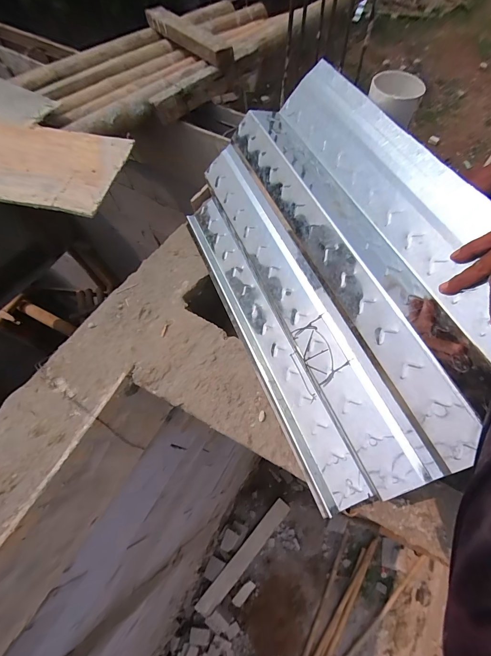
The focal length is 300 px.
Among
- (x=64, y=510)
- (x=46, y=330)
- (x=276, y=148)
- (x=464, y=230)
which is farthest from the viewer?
(x=46, y=330)

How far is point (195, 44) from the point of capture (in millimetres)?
854

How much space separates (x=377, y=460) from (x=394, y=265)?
232mm

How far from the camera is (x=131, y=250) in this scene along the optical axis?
1.827 meters

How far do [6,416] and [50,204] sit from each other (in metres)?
0.361

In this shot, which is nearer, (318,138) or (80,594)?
(318,138)

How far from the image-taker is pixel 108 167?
615mm

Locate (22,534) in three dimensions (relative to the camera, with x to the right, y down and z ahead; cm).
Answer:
(-29.9, 28.2, 46.5)

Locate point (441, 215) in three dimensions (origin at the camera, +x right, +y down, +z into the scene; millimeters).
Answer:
(235, -133, 331)

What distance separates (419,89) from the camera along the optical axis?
0.391m

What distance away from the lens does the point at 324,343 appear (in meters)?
0.391

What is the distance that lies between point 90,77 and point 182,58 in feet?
0.850

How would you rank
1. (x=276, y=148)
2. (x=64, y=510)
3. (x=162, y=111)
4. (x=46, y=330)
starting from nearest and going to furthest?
(x=276, y=148) < (x=64, y=510) < (x=162, y=111) < (x=46, y=330)

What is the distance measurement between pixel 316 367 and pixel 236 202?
0.316 metres

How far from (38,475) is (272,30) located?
1274 mm

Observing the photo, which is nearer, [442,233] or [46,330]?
[442,233]

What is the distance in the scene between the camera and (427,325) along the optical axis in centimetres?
35.0

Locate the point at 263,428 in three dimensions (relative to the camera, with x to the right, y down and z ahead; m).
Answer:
(0.033, 0.157, 0.481)

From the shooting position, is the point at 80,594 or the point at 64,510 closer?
the point at 64,510

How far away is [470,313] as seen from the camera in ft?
1.009

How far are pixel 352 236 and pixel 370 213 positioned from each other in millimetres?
47

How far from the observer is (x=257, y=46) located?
855mm

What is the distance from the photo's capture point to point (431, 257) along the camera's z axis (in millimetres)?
337
